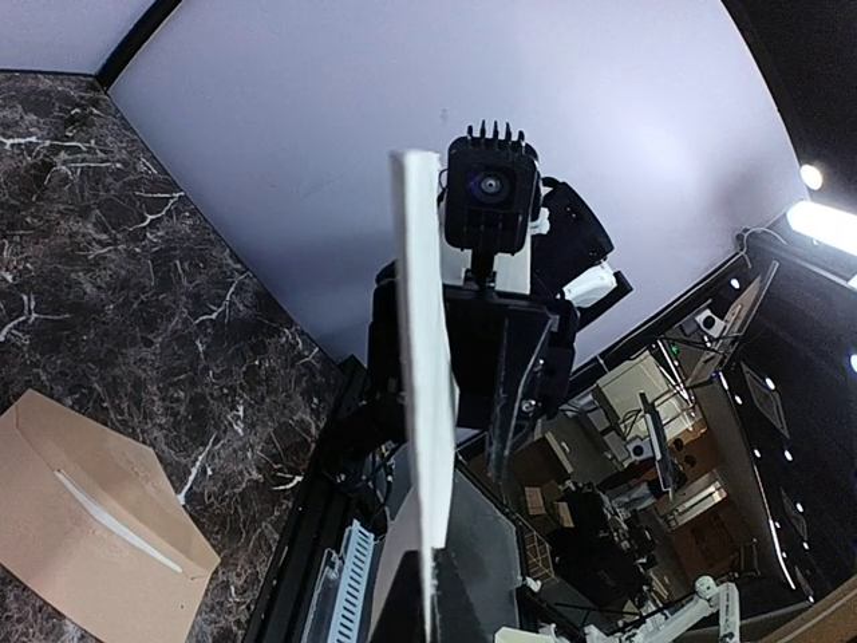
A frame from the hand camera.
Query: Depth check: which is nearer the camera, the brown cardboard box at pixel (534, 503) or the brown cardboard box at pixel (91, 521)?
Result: The brown cardboard box at pixel (91, 521) is closer.
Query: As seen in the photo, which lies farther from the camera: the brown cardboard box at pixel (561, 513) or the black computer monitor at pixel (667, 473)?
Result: Looks like the brown cardboard box.
